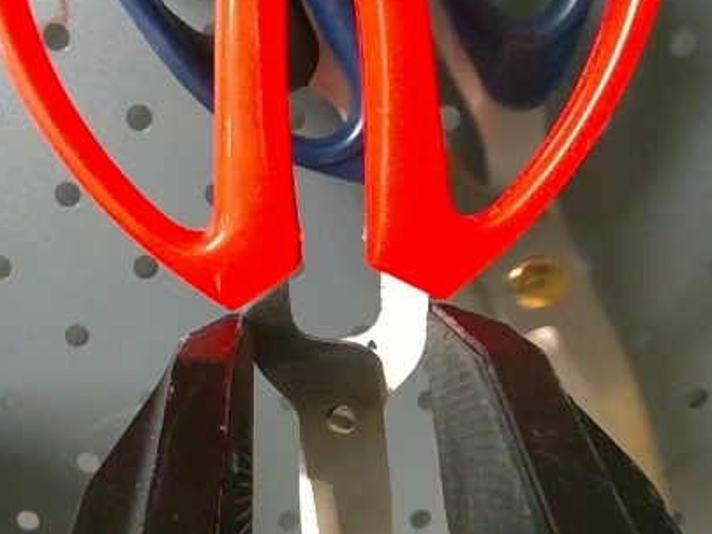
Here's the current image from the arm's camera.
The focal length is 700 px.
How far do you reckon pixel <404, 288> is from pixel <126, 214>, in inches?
About 1.6 in.
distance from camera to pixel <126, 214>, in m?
About 0.095 m.
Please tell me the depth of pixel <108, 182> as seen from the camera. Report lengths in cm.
About 9.5 cm.
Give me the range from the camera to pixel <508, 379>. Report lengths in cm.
About 7.9 cm.
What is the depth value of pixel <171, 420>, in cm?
About 7.3 cm.
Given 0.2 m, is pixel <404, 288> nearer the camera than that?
Yes.
